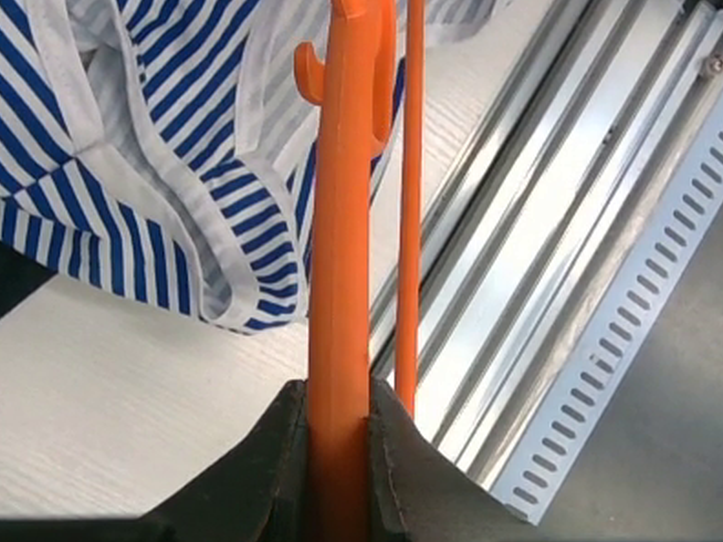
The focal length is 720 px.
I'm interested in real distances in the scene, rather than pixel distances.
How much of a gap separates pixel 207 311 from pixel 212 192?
0.057m

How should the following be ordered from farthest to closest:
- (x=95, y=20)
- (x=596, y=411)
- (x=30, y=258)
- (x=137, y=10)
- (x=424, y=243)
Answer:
(x=596, y=411)
(x=424, y=243)
(x=30, y=258)
(x=137, y=10)
(x=95, y=20)

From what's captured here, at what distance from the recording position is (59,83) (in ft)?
0.777

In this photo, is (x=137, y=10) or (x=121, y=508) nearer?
(x=137, y=10)

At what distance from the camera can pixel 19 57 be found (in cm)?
23.3

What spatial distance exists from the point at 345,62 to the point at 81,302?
0.244m

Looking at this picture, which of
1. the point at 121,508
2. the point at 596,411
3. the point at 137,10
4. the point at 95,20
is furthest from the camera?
the point at 596,411

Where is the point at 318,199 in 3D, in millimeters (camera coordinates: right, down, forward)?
(-8, -13, 129)

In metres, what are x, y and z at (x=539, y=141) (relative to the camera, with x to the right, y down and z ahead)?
(0.098, -0.072, 0.403)

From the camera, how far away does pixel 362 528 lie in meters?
0.107

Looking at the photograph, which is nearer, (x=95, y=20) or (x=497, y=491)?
(x=95, y=20)

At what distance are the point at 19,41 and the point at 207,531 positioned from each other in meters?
0.213

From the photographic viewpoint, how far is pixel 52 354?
13.11 inches

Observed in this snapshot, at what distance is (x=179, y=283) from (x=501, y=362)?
0.635ft

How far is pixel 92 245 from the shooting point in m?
0.281

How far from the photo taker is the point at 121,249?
281 millimetres

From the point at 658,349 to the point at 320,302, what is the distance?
36.5cm

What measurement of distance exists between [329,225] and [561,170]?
31.0 cm

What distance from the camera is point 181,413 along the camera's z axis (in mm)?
353

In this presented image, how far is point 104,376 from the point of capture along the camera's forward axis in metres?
0.341

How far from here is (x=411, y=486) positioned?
3.45 inches

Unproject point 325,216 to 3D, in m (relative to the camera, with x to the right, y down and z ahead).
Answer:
(-0.006, -0.010, 0.126)
